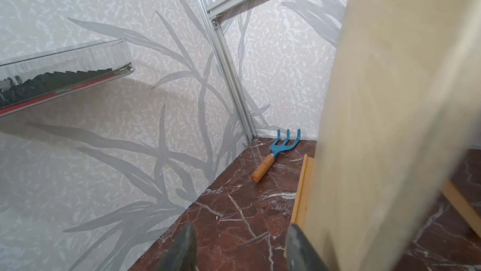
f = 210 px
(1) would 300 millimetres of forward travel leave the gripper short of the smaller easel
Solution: nope
